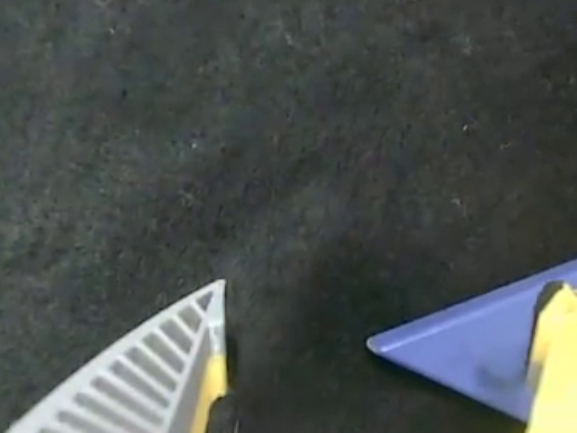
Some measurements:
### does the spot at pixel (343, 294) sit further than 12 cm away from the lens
yep

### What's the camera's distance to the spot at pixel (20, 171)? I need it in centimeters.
14.7 cm

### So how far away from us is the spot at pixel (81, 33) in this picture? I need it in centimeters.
14.7 cm

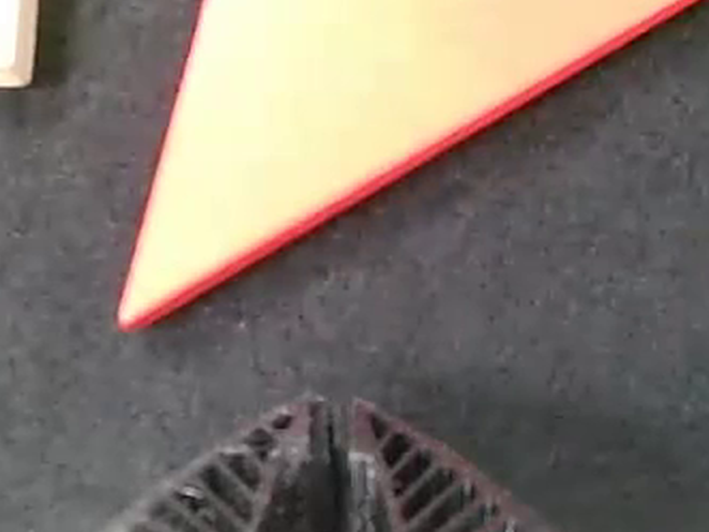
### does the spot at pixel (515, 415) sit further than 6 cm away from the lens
yep

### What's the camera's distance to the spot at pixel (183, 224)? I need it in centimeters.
13.6 cm

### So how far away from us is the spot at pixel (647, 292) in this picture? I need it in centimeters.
13.4 cm

